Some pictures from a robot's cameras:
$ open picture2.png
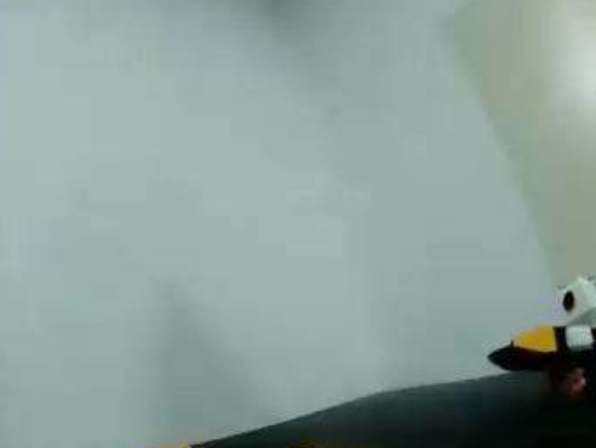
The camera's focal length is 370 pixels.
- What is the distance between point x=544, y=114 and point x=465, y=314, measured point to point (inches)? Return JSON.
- {"result_in": 19.8}
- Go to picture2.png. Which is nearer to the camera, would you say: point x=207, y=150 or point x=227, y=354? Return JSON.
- {"result": "point x=227, y=354"}
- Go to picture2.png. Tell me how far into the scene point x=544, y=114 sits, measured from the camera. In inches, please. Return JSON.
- {"result_in": 26.6}
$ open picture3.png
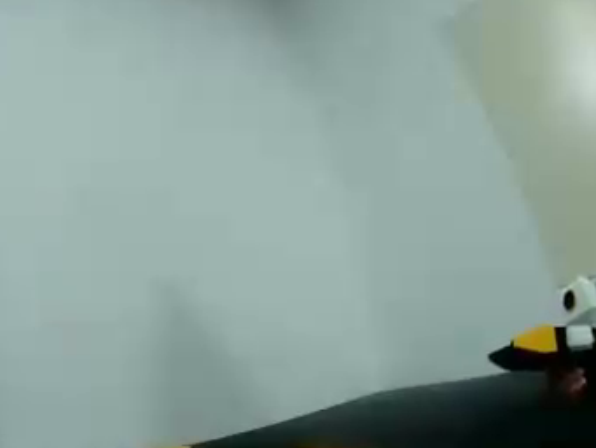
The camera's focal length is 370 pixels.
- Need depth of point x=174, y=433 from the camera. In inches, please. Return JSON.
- {"result_in": 22.0}
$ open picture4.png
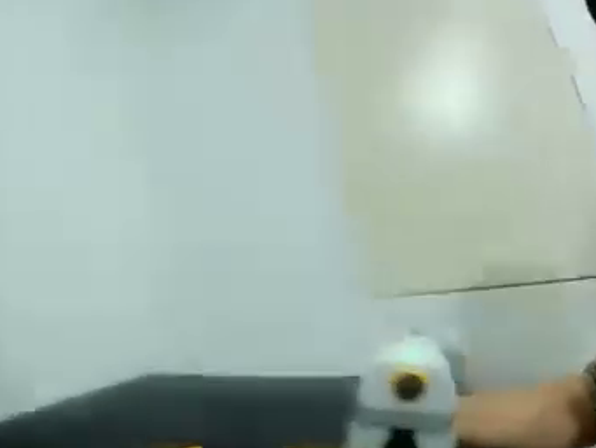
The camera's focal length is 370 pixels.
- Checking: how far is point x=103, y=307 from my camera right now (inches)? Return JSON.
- {"result_in": 27.9}
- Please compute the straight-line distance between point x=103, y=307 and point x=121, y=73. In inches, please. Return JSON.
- {"result_in": 23.9}
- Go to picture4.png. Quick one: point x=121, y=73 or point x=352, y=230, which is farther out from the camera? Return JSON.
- {"result": "point x=121, y=73"}
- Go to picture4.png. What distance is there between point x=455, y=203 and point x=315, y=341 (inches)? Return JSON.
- {"result_in": 15.4}
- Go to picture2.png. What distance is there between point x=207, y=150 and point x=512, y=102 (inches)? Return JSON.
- {"result_in": 29.1}
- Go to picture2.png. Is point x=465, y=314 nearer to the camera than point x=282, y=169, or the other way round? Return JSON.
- {"result": "point x=465, y=314"}
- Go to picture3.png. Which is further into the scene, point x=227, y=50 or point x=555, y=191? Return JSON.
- {"result": "point x=227, y=50"}
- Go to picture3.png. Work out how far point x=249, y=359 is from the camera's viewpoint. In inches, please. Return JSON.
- {"result_in": 28.3}
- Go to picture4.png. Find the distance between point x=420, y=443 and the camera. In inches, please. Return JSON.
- {"result_in": 9.3}
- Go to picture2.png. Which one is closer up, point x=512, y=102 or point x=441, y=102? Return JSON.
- {"result": "point x=512, y=102"}
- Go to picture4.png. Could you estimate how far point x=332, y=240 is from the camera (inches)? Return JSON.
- {"result_in": 28.7}
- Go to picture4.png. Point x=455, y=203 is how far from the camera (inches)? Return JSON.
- {"result_in": 26.6}
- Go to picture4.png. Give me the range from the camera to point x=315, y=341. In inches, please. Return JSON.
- {"result_in": 28.2}
